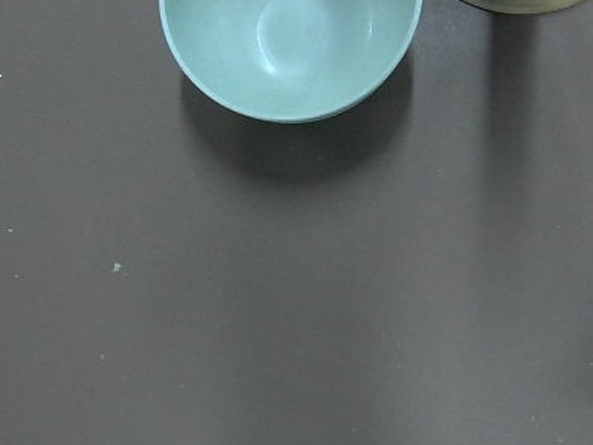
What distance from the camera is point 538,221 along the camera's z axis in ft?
1.230

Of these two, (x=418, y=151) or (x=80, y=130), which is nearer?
(x=418, y=151)

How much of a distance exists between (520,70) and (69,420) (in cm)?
32.8

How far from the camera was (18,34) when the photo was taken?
43.4 centimetres

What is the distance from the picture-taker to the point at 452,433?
1.216ft

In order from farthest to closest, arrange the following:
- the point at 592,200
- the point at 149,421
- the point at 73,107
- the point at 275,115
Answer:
the point at 73,107, the point at 149,421, the point at 592,200, the point at 275,115

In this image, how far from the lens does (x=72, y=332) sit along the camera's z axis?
0.410m

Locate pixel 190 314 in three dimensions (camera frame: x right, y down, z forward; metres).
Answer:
(-0.061, 0.053, 0.400)

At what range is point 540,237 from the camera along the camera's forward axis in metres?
0.374

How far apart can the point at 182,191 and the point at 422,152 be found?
0.142 metres

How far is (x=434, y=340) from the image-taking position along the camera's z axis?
0.377 metres

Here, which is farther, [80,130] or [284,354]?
[80,130]

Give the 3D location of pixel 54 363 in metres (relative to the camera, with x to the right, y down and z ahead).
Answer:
(-0.141, 0.083, 0.410)

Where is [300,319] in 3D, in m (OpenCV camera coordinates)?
(0.003, 0.055, 0.390)

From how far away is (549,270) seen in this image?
1.218 ft

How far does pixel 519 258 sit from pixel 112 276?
0.234 meters

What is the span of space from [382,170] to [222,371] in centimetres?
14.7

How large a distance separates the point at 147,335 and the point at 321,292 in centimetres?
10.4

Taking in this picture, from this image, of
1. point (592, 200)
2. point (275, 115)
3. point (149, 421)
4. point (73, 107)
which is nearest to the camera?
point (275, 115)

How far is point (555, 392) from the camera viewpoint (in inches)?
14.34

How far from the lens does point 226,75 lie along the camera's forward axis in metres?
0.382

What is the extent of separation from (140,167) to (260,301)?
10.7 cm
